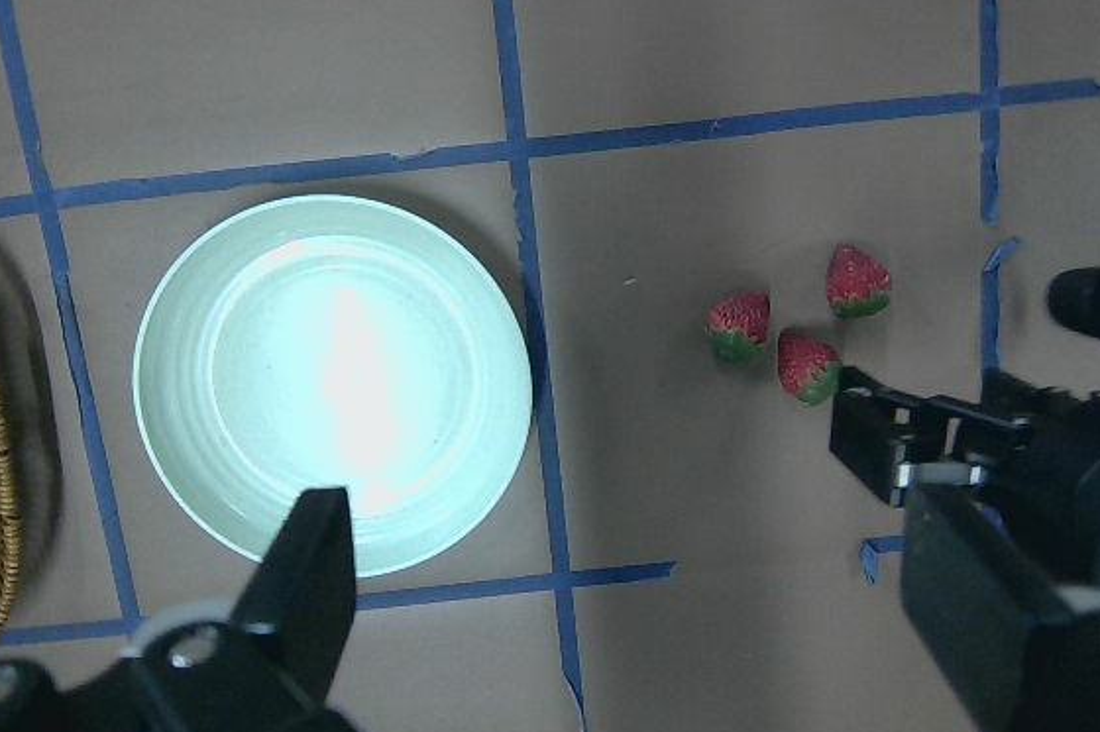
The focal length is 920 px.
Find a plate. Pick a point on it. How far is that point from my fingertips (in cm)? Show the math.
Where the fingertips would meet: pixel (625, 510), depth: about 15.9 cm
Plate: pixel (329, 344), depth: about 46.9 cm
Forward = object depth - fingertip depth = 46.9 - 15.9 = 31.0 cm
Right of the fingertips: about -12.9 cm
Down from the fingertips: about -1.0 cm
Total distance = sqrt(forward^2 + right^2 + down^2) = sqrt(31.0^2 + (-12.9)^2 + (-1.0)^2) = 33.6 cm
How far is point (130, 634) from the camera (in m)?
0.505
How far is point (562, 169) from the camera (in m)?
0.461
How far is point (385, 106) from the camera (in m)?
0.452
